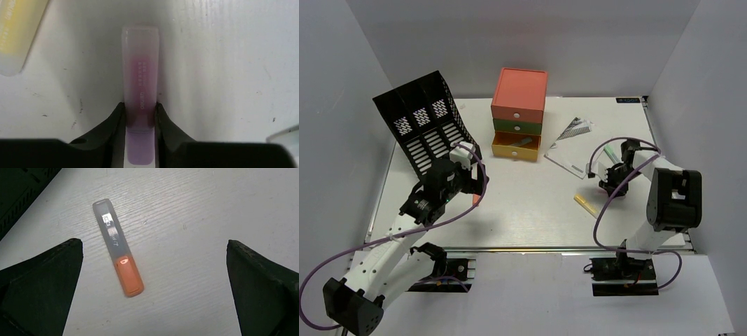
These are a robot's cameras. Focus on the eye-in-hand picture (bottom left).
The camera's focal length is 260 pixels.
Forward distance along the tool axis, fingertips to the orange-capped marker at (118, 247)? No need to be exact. 3in
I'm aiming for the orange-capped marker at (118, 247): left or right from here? left
